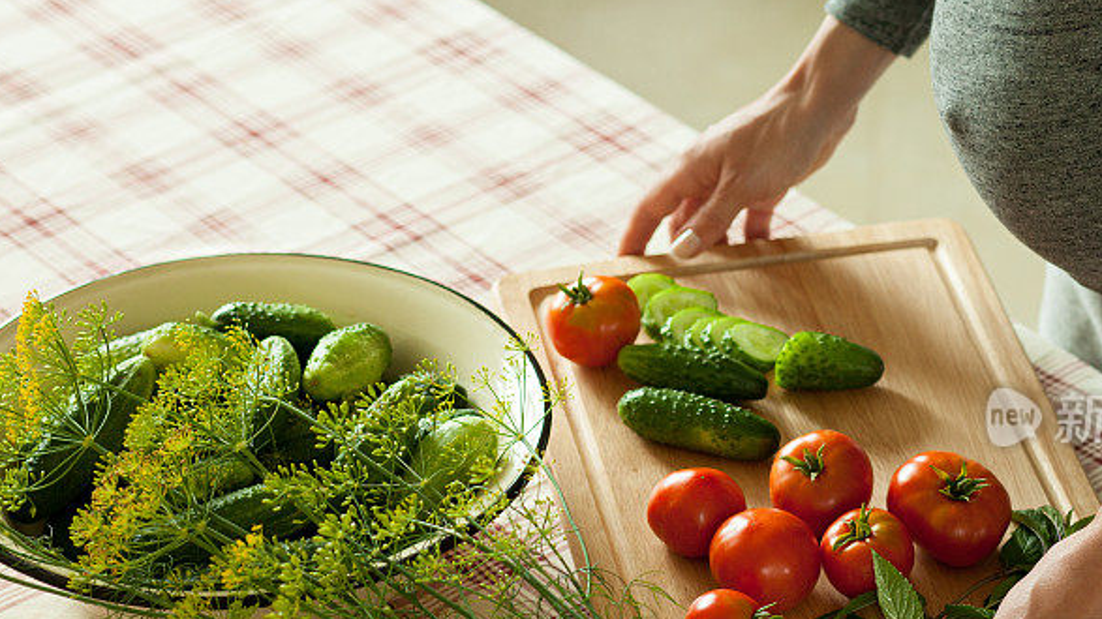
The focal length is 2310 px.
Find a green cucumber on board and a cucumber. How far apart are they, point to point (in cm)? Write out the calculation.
Green cucumber on board: pixel (699, 422), depth ~ 131.7 cm
Cucumber: pixel (81, 439), depth ~ 114.9 cm
Difference in the image plane ~ 31.1 cm
Depth difference = 131.7 - 114.9 = 16.8 cm
Straight-line distance = sqrt(difference in the image plane**2 + depth difference**2) = sqrt(31.1**2 + 16.8**2) = 35.3 cm
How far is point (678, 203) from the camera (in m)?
1.50
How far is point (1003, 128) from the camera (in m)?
1.27
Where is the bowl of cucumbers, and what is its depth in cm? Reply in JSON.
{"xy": [275, 394], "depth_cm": 117.7}
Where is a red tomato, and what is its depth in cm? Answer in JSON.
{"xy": [950, 507], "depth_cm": 123.2}
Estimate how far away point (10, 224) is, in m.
1.52
